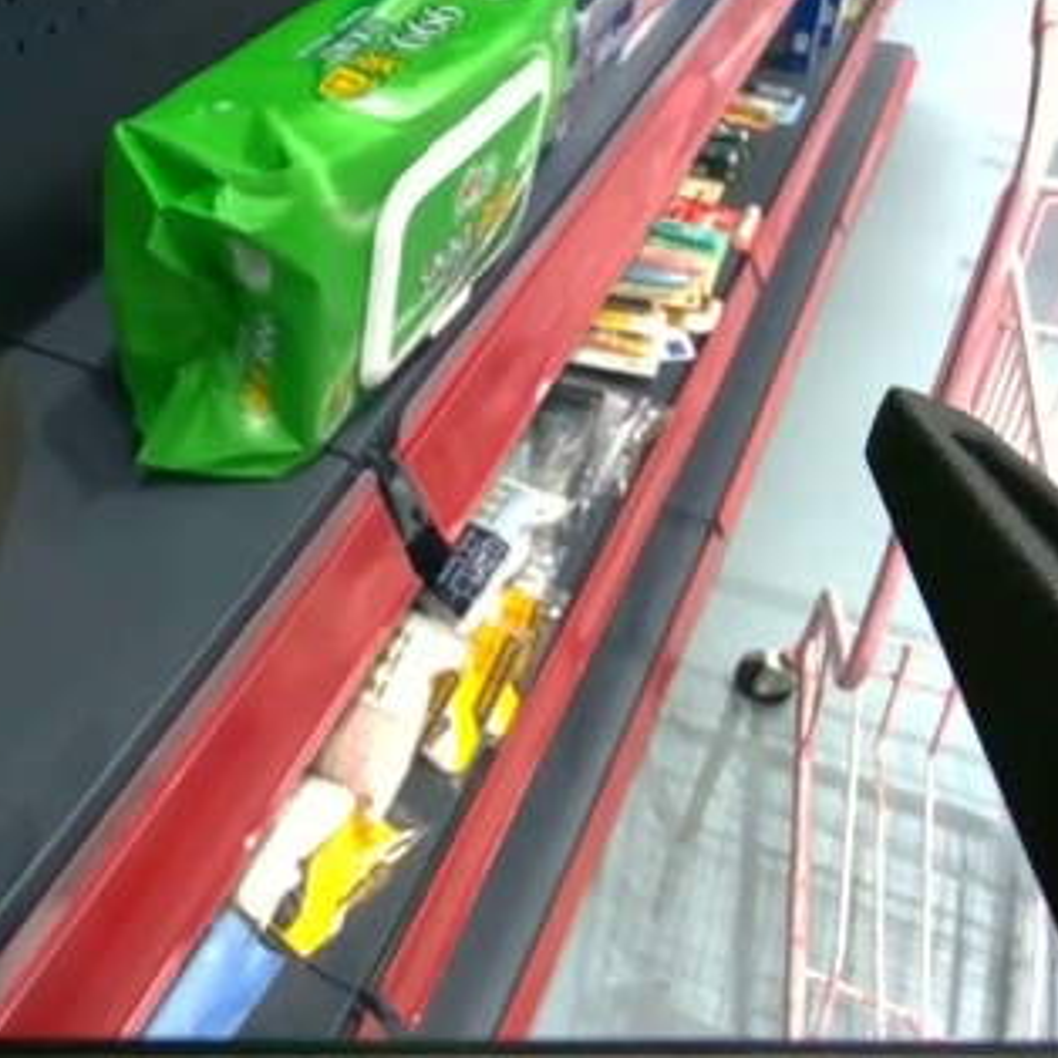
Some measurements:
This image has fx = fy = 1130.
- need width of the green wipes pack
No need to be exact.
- ~10 centimetres.
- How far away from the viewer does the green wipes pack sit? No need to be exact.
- ~28 centimetres.
